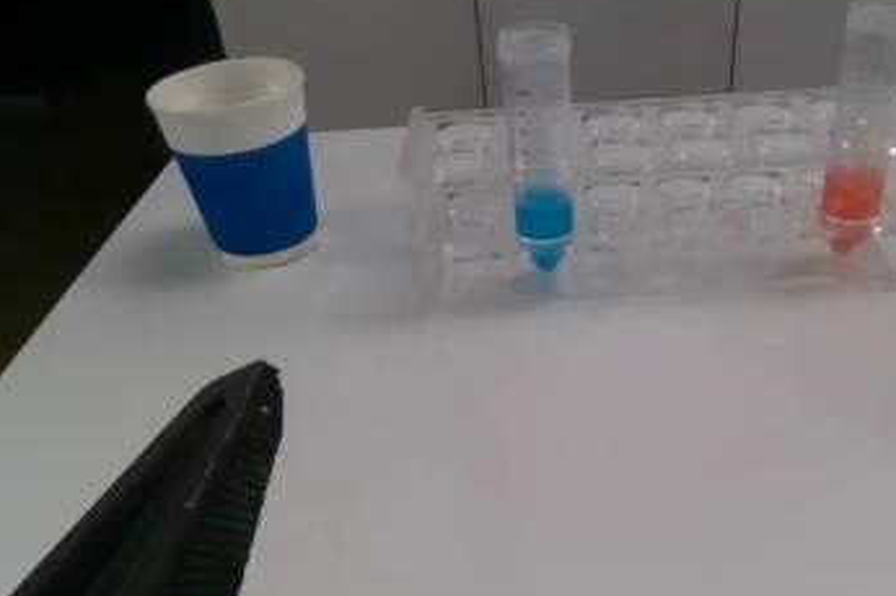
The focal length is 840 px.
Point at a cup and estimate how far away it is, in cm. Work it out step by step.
Pixel: (244, 195)
Edges: (221, 60), (243, 264)
Apparent size = √((243 − 221)² + (264 − 60)²) = 205 px
Real size ≈ 10.7 cm
Depth = focal length × real size / apparent size = 840 × 10.7 / 205 = 43.8 cm
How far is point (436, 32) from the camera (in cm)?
127.1
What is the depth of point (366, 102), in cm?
125.8
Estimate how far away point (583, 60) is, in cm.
133.9
